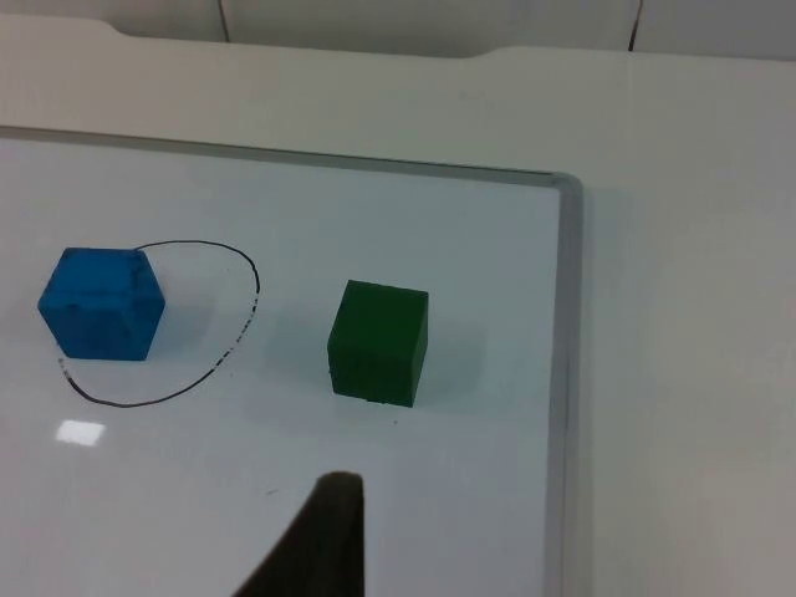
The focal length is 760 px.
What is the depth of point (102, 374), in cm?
46.0
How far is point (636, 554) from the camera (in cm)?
37.8
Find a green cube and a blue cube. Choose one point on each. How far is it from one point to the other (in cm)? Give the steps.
Green cube: pixel (379, 342), depth ≈ 40.5 cm
Blue cube: pixel (103, 305), depth ≈ 42.9 cm
Offset across the image ≈ 15.7 cm
Depth offset = 42.9 − 40.5 = 2.4 cm
Straight-line distance = √(offset across the image² + depth offset²) = √(15.7² + 2.4²) = 15.9 cm
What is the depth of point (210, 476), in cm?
41.1
